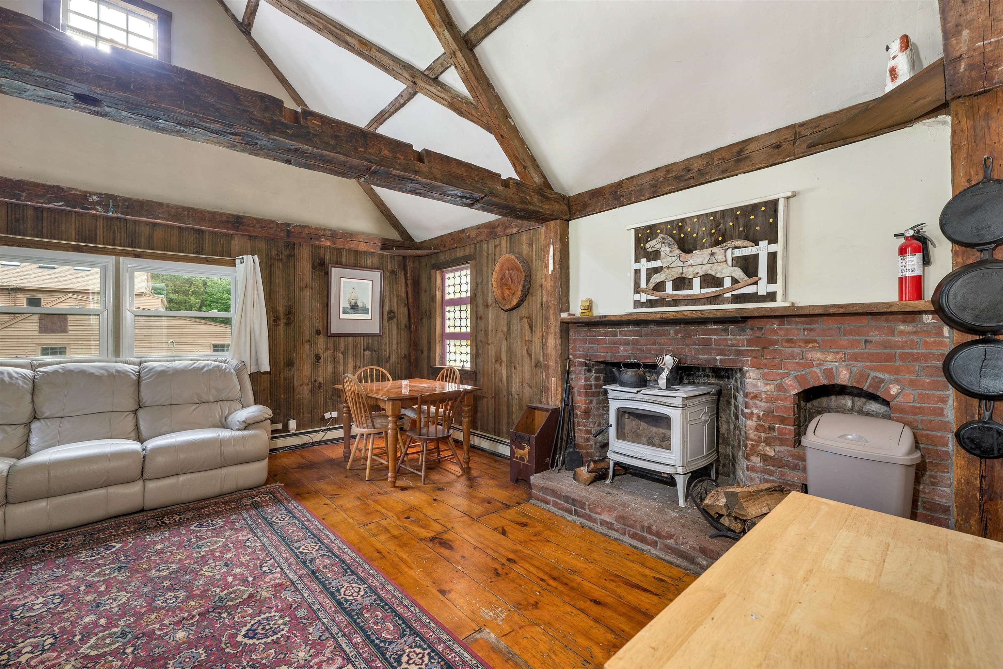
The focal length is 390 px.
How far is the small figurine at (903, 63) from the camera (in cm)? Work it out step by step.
Edge pixels: (907, 34), (885, 92)
Physical size ≈ 30.6 cm
Size in the image = sqrt((907 - 885)^2 + (92 - 34)^2) = 62 px
Depth = focal length * physical size / size in the image = 390 * 30.6 / 62 = 192.5 cm
